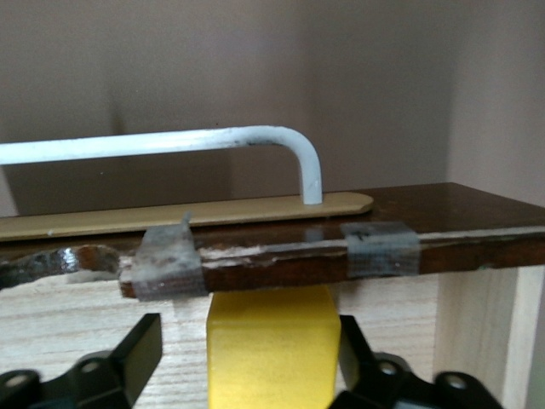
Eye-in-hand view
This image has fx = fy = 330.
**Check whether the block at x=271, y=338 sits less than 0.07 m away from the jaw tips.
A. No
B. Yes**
B. Yes

